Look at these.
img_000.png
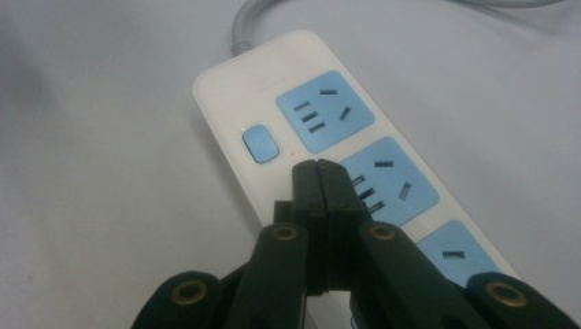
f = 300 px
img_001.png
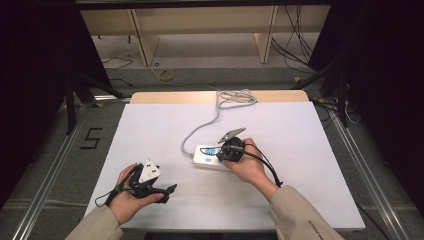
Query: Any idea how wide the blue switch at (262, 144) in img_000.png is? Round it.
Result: 1 cm.
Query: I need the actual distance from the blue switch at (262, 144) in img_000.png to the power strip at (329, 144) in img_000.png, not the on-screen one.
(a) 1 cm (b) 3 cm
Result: b
